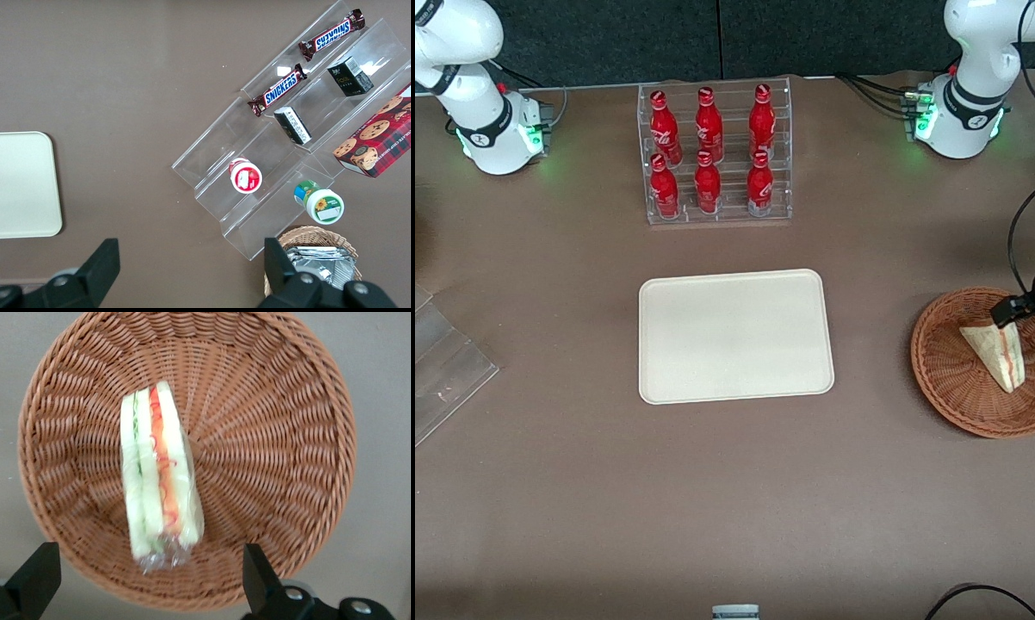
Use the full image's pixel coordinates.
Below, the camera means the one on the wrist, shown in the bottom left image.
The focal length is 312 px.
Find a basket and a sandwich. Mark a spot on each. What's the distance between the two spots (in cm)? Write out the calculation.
Basket: pixel (279, 453), depth ≈ 30.4 cm
Sandwich: pixel (159, 480), depth ≈ 22.4 cm
Gap across the image ≈ 11.4 cm
Depth gap = 30.4 − 22.4 = 8.0 cm
Straight-line distance = √(gap across the image² + depth gap²) = √(11.4² + 8.0²) = 13.9 cm
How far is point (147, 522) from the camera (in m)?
0.208
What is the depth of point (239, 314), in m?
0.256
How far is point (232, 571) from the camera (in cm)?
30.2
